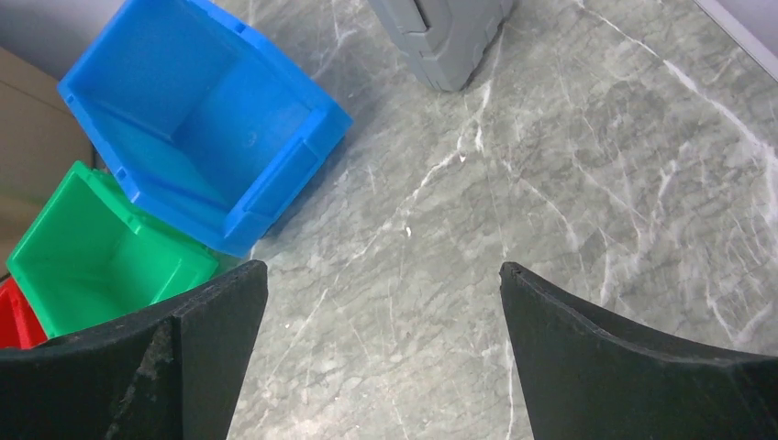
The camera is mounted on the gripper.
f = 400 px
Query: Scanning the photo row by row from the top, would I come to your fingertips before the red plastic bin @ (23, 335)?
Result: Yes.
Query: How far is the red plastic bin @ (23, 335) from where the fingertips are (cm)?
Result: 37.6 cm.
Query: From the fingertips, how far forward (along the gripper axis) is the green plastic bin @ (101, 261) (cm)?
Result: 16.0 cm.
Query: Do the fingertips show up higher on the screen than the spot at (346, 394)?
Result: Yes.
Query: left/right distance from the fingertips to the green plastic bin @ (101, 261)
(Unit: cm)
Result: Left by 32.0 cm.
